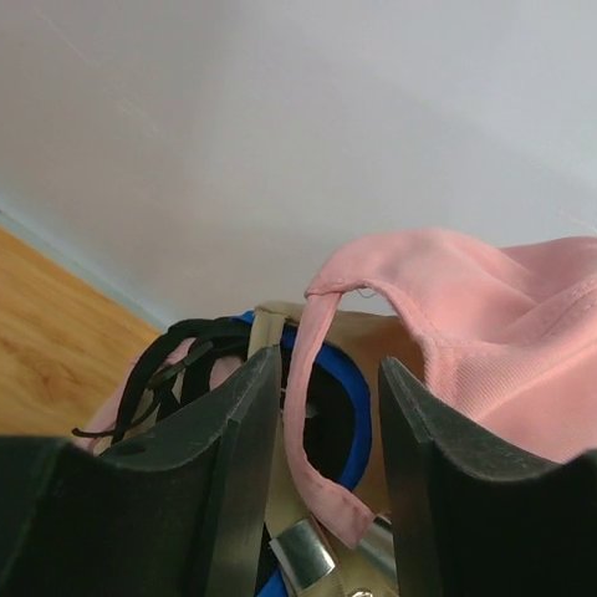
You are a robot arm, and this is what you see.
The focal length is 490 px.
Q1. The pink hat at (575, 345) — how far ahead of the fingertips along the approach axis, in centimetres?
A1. 1.3 centimeters

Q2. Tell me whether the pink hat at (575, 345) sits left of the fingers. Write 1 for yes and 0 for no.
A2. 0

